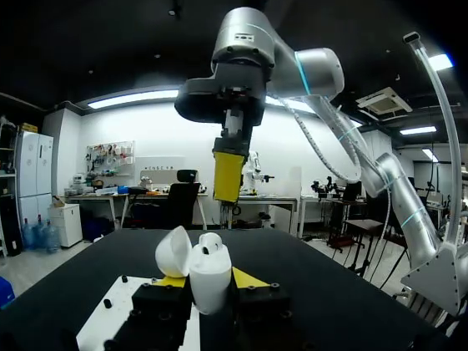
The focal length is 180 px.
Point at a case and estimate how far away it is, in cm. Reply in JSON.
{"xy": [209, 278], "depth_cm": 10.0}
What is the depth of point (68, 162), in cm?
260.4
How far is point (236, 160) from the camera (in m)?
0.164
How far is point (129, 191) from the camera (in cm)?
236.8
